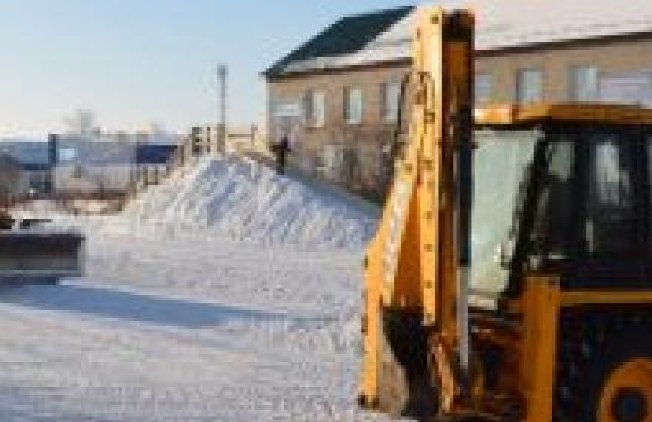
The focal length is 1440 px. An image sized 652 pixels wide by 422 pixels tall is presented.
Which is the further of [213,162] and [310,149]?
[310,149]

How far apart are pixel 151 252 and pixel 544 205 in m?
19.8

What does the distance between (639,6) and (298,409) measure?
120 feet

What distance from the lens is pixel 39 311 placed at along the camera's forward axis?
1870cm

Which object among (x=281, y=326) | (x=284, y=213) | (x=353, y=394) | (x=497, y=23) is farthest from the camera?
(x=497, y=23)

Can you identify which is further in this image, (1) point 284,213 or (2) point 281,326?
(1) point 284,213

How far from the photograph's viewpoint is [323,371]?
1401 centimetres

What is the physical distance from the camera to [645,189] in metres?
9.28

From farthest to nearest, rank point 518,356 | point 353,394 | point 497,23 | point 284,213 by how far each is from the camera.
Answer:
1. point 497,23
2. point 284,213
3. point 353,394
4. point 518,356

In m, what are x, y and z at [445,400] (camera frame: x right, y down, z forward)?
(0.73, 1.15, 8.76)

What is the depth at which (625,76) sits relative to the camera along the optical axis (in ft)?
149

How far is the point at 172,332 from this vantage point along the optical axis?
16.8 m

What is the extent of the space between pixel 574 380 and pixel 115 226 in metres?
28.6

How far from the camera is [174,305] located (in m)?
19.6

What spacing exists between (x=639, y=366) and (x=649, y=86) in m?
37.1

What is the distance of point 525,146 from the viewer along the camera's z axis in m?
9.19

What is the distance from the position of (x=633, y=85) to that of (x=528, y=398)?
37.8 meters

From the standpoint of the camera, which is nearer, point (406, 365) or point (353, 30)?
point (406, 365)

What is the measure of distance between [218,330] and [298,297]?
374 cm

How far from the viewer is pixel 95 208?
4769 centimetres

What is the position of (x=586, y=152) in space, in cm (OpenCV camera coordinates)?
(164, -37, 911)

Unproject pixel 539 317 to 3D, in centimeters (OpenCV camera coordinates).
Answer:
(129, 64, 866)

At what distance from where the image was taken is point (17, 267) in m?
21.0
